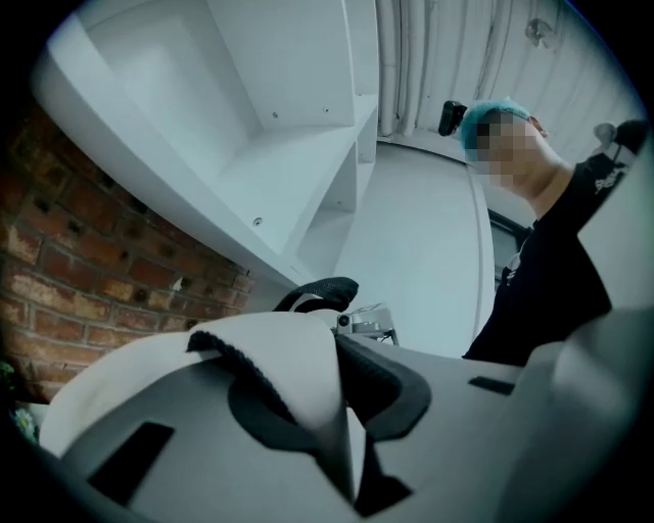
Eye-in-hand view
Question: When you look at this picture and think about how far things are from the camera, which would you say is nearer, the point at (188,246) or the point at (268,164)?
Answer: The point at (268,164)

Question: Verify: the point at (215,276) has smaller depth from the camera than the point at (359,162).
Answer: Yes

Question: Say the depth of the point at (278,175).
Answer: Approximately 8.8 inches

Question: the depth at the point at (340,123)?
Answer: Approximately 10.0 inches

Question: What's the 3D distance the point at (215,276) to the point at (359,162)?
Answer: Approximately 27.7 inches

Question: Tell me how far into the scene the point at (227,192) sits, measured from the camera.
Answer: Approximately 8.9 inches

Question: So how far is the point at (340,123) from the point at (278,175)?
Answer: Approximately 7.1 inches

